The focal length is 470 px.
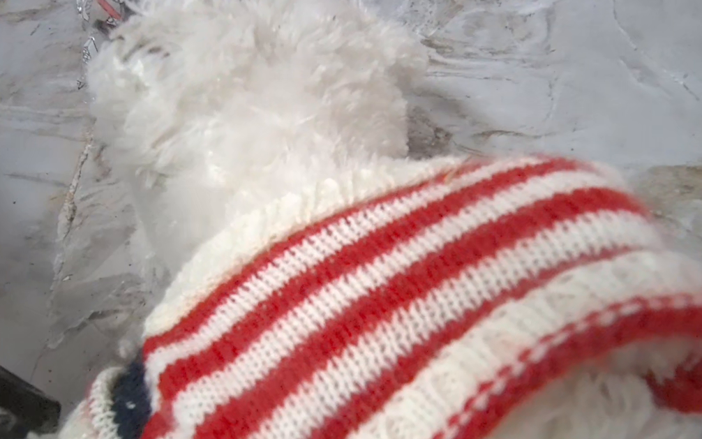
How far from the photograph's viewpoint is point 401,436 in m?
0.081

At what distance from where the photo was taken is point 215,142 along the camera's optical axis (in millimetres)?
152

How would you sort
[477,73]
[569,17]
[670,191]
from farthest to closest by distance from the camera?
[569,17], [477,73], [670,191]

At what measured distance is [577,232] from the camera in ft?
0.324

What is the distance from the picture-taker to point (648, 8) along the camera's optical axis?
0.999 ft

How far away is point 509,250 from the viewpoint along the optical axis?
0.319ft

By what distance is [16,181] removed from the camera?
295mm

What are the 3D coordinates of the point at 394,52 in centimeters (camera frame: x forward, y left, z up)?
(19.6, -1.6, 5.9)

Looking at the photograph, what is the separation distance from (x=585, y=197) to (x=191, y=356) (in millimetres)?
91

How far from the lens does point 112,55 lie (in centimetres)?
17.9

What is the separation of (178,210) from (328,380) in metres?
0.089

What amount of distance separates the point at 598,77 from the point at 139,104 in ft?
0.765

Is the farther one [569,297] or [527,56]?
[527,56]

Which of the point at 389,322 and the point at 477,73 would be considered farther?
the point at 477,73

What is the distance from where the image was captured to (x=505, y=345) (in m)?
0.086

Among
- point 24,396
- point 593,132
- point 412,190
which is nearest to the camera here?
point 412,190

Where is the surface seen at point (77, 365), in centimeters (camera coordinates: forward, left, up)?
(20.3, 12.5, -6.3)

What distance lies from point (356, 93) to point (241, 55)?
0.041m

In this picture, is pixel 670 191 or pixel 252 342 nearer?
pixel 252 342

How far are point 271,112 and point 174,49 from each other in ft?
0.154

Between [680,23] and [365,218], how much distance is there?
0.275 metres

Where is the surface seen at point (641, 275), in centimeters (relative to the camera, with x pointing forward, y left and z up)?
(9.3, -5.5, -1.1)

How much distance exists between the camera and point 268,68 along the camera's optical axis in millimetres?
167
